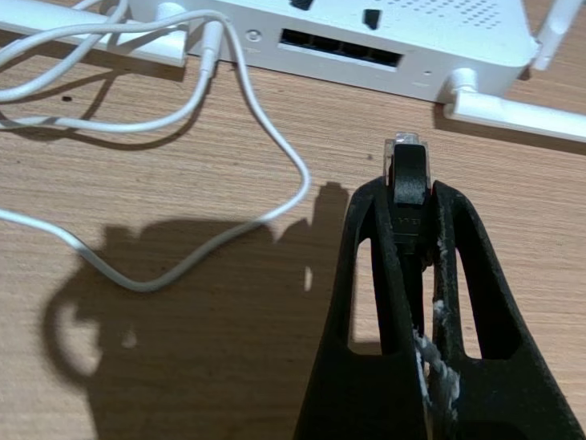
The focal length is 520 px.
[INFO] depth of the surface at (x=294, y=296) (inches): 7.9
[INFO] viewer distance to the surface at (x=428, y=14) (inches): 9.4
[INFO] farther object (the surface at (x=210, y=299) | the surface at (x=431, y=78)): surface at (x=431, y=78)
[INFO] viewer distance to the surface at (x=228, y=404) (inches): 7.1
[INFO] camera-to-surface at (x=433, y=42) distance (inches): 9.1
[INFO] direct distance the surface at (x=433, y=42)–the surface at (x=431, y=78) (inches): 0.8
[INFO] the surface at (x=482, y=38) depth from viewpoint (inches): 9.4
